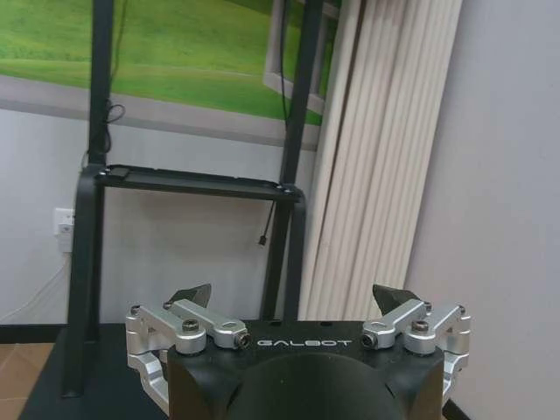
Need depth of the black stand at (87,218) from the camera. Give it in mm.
~756 mm.
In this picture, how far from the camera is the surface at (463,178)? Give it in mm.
~1006 mm.
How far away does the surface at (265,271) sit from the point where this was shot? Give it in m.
~1.200 m.
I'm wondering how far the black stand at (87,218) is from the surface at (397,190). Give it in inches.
~34.4 in.
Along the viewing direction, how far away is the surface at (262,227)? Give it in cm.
~116.1 cm.
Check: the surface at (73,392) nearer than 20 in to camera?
No.
